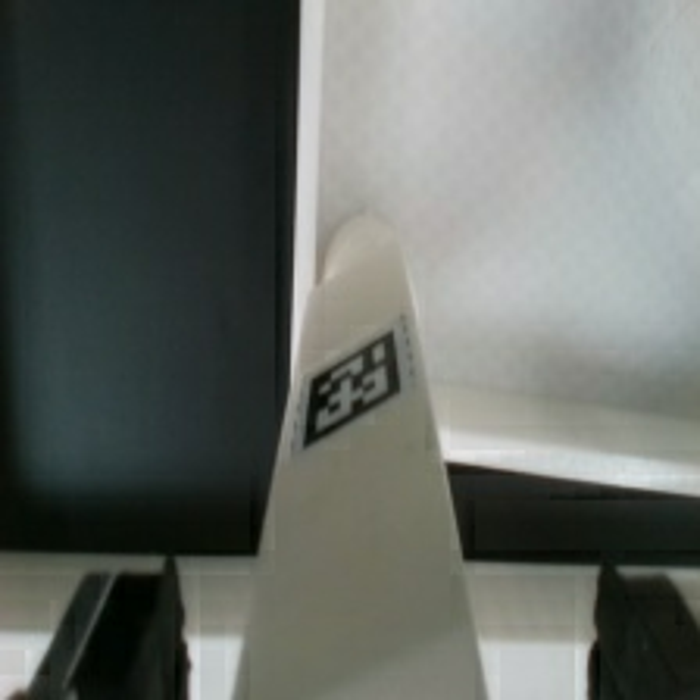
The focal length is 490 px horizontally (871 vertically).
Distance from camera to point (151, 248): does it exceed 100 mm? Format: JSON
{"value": true}
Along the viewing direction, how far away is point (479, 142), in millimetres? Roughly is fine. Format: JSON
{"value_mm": 183}
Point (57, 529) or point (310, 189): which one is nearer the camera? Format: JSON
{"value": "point (310, 189)"}
